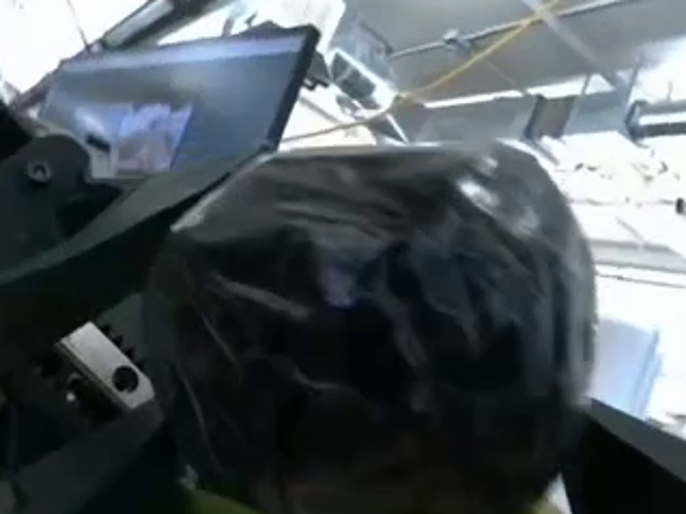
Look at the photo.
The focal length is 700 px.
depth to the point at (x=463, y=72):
4.24 m
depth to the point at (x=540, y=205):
0.09 m
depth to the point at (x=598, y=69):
3.75 m
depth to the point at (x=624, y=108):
3.65 m
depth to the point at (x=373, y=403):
0.09 m
